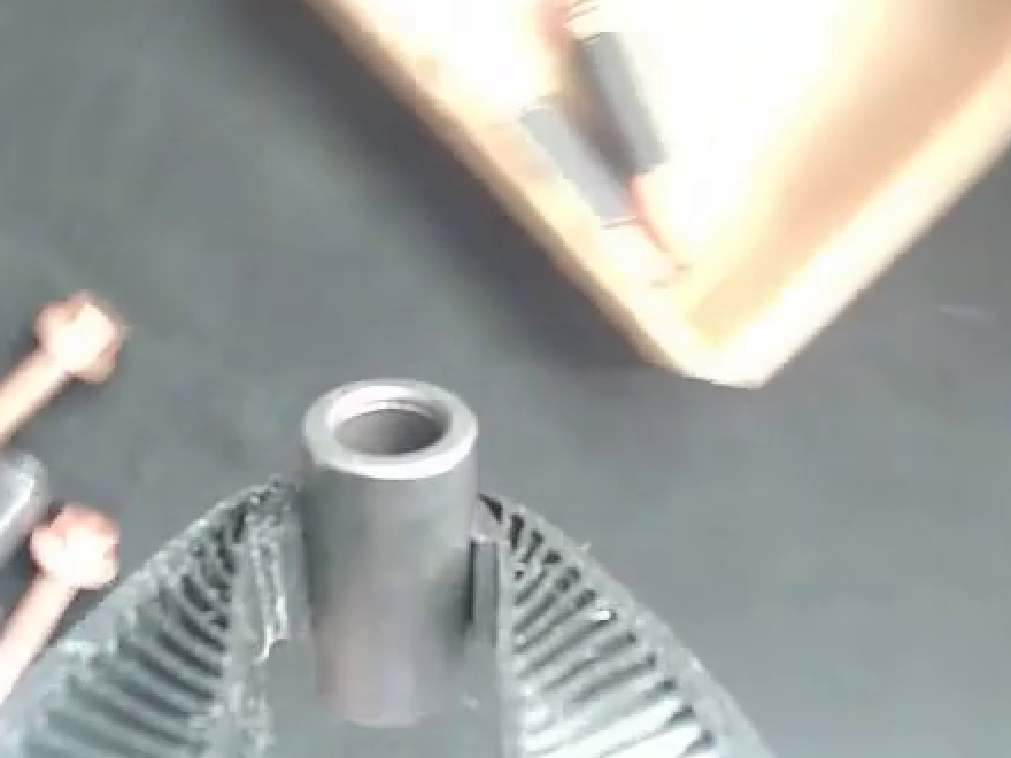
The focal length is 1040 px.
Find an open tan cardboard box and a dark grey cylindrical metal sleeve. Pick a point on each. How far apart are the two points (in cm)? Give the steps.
Open tan cardboard box: at (934, 134), depth ≈ 24.0 cm
Dark grey cylindrical metal sleeve: at (389, 605), depth ≈ 11.9 cm
Offset across the image ≈ 14.6 cm
Depth offset = 24.0 − 11.9 = 12.1 cm
Total distance = √(offset across the image² + depth offset²) = √(14.6² + 12.1²) = 19.0 cm
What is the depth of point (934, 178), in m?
0.237
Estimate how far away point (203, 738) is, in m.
0.090
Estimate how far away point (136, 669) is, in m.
0.096
